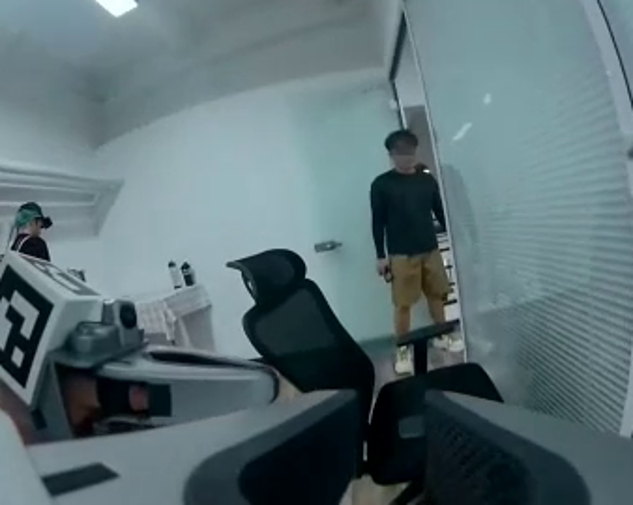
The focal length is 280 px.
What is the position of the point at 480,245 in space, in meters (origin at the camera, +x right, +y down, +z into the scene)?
(0.651, -0.028, 1.002)

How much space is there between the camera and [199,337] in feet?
8.691

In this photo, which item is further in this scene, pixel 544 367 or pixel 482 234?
pixel 482 234

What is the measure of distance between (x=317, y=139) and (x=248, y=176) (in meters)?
0.676

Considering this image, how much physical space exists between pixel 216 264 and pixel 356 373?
6.281 ft

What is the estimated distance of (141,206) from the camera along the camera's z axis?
2.685 meters

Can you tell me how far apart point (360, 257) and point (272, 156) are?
1155mm

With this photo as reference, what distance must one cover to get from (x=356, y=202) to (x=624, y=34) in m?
2.139

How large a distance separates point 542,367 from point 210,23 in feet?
12.400

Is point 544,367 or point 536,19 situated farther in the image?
point 544,367

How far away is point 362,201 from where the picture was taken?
2329 mm

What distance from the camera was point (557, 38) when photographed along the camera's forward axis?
356mm

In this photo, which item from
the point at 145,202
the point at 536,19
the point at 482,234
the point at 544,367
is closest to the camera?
the point at 536,19

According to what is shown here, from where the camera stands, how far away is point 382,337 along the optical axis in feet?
7.723

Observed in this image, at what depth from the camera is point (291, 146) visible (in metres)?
2.414

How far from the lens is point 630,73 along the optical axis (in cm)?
22.0

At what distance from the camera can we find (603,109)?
11.74 inches

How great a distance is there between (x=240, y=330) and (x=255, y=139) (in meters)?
1.682

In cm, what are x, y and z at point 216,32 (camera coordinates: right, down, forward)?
(-114.8, -219.5, 253.3)

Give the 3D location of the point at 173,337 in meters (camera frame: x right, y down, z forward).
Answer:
(-1.092, 0.620, 2.089)

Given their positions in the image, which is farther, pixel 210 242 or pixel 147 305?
pixel 210 242

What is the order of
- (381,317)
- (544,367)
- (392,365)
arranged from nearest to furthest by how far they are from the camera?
(544,367) < (392,365) < (381,317)

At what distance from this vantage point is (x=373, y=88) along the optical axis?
89.52 inches
